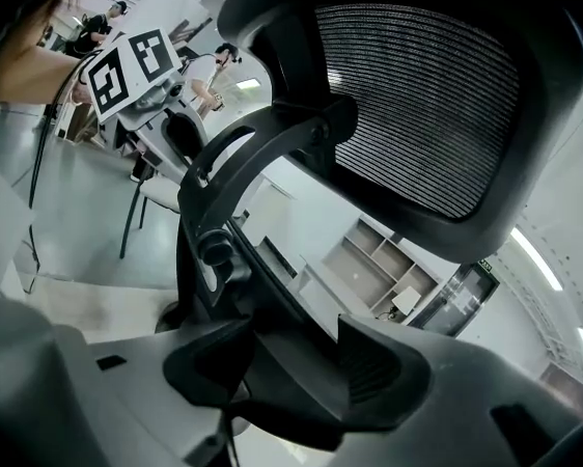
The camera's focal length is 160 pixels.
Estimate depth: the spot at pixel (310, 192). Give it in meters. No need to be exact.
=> 1.86 meters
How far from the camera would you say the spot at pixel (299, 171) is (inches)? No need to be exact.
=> 80 inches
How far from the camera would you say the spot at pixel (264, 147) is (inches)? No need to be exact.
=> 5 inches
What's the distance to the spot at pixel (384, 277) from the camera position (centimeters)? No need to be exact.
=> 121 centimeters
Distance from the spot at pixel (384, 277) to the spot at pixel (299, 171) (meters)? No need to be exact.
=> 1.62 meters
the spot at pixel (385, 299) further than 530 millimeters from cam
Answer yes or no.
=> yes
